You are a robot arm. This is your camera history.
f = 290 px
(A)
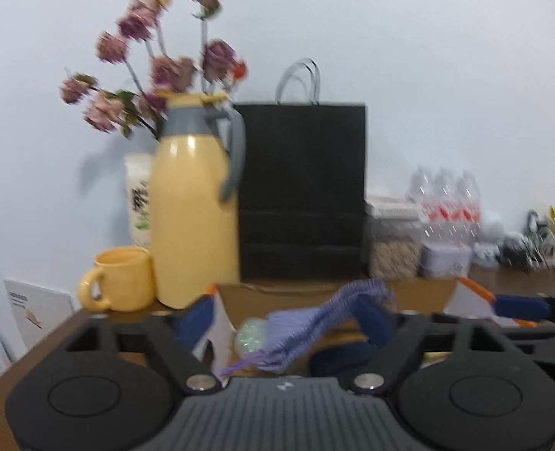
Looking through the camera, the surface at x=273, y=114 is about 49.5 cm away.
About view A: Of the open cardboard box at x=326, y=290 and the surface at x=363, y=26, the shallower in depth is the open cardboard box at x=326, y=290.
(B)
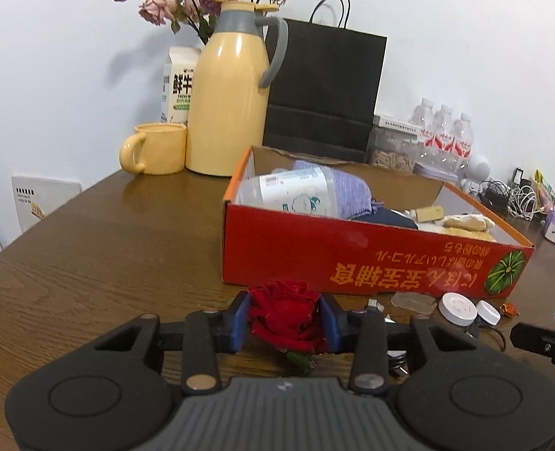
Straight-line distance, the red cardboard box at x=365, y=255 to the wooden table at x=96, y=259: 23.5 cm.
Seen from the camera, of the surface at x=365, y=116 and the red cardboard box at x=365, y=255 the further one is the surface at x=365, y=116.
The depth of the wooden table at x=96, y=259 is 22.6 cm.
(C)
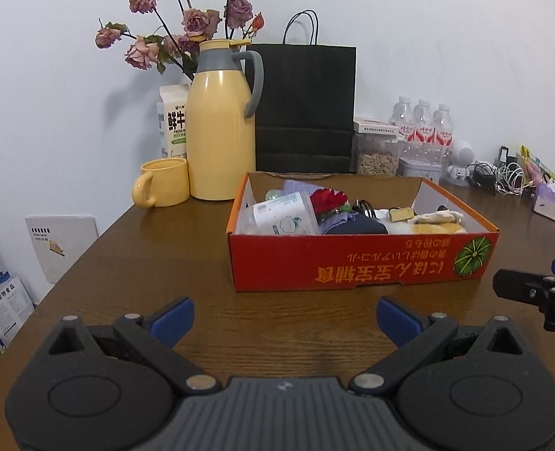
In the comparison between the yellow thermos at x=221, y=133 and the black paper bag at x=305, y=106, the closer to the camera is the yellow thermos.
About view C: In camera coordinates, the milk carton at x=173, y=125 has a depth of 56.1 cm.
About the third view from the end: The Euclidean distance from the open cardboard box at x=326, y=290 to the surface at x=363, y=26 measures 59.8 cm.
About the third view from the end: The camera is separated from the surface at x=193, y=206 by 37.2 cm.
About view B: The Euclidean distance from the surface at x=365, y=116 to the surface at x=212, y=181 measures 34.4 cm.
